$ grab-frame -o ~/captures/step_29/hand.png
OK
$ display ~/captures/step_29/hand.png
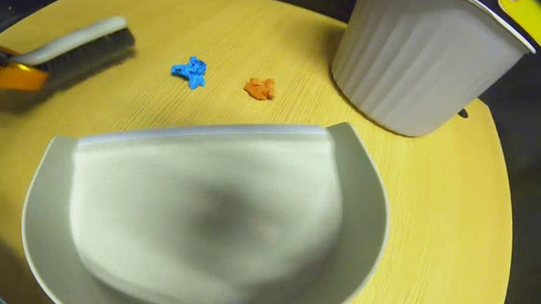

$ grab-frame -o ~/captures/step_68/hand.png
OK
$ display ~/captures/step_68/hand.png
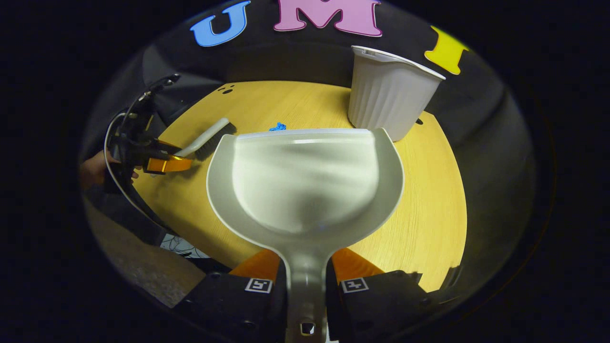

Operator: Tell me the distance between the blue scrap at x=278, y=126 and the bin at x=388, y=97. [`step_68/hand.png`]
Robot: approx. 11.0 inches
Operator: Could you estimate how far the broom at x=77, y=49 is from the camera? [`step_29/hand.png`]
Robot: approx. 10.0 inches
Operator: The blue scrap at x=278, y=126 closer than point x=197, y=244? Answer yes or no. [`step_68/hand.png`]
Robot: no
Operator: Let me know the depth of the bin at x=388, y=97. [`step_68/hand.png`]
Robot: approx. 9.4 inches
